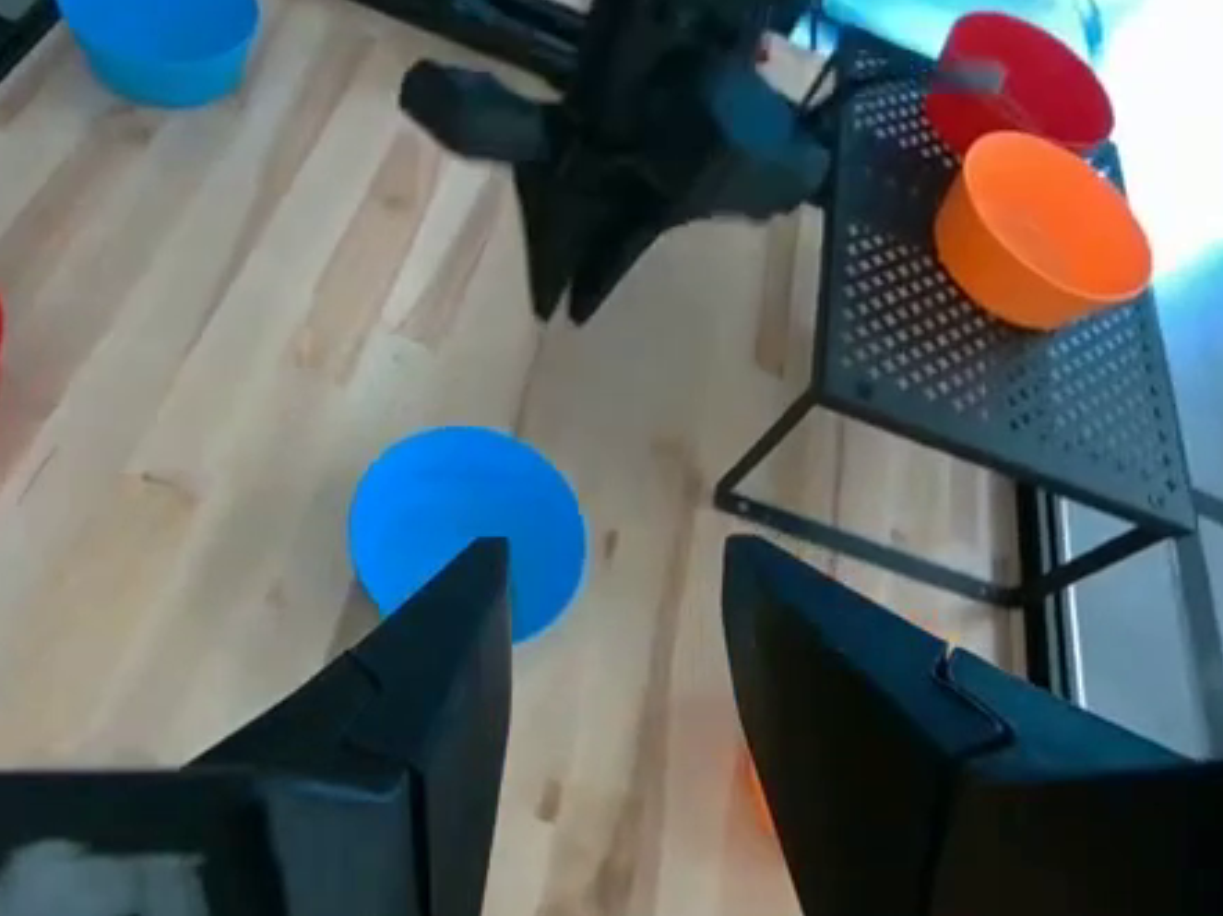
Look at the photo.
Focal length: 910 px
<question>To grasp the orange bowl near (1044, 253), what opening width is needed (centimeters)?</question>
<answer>11 centimeters.</answer>
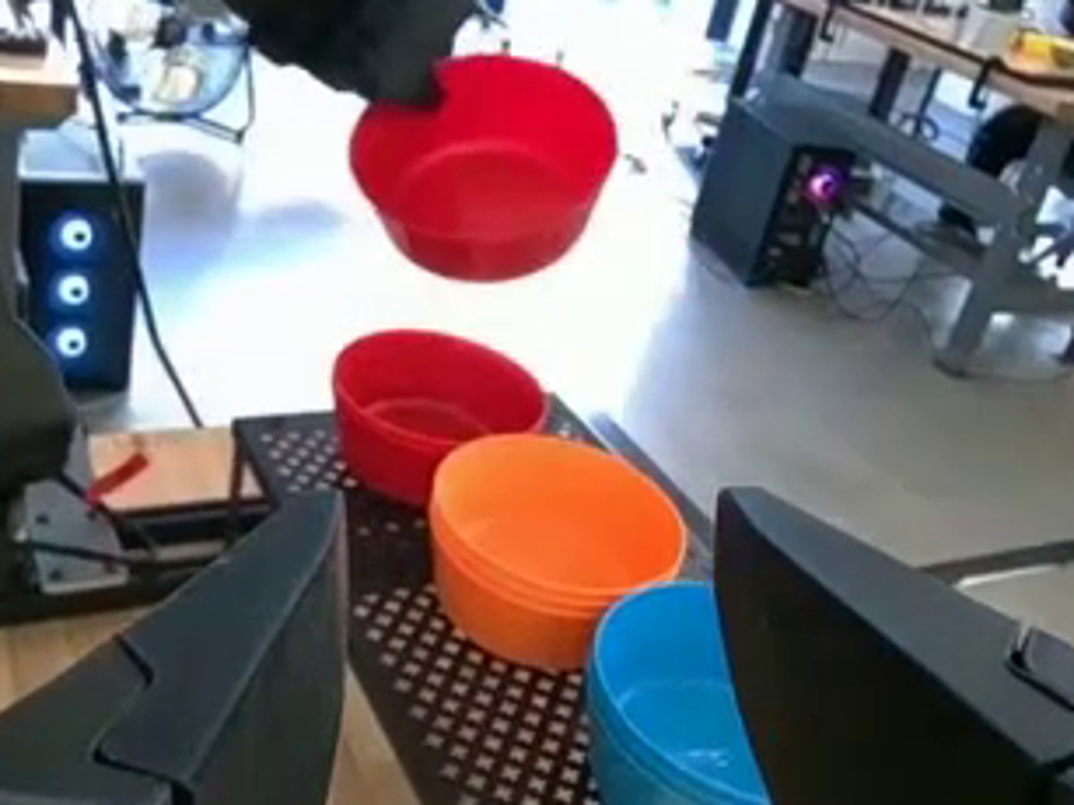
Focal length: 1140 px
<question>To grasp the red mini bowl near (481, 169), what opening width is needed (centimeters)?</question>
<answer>10 centimeters.</answer>
